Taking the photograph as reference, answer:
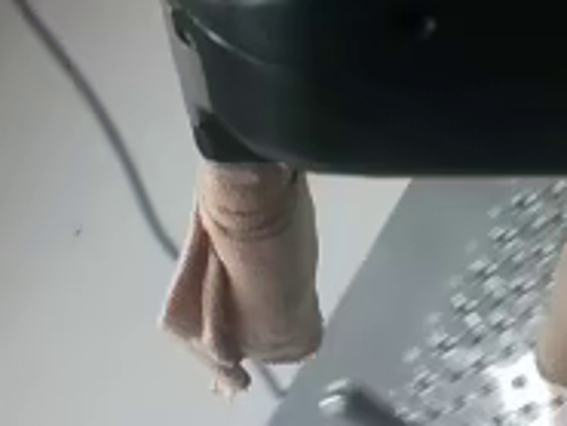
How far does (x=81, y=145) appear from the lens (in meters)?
1.580

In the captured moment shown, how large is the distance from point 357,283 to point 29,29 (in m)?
1.452

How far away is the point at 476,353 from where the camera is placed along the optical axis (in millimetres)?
410

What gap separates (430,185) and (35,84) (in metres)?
1.350

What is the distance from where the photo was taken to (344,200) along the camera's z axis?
1258mm

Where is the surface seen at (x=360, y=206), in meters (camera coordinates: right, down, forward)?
(0.102, -0.008, 1.242)

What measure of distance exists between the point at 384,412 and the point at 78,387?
115.6 centimetres

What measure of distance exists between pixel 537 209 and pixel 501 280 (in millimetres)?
39

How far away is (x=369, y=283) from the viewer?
17.80 inches

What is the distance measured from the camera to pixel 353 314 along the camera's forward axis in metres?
0.448

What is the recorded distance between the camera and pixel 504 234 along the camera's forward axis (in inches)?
16.94

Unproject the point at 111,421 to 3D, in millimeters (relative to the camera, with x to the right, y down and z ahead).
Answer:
(-239, 292, 1325)

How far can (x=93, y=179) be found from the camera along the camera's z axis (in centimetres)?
153.3

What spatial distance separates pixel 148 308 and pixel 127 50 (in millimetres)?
490

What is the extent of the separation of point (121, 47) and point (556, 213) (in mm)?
1313

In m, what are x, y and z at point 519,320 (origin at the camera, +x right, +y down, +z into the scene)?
(0.106, 0.048, 0.408)

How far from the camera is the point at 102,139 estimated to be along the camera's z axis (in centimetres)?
156.5

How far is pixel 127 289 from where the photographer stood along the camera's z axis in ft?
4.614
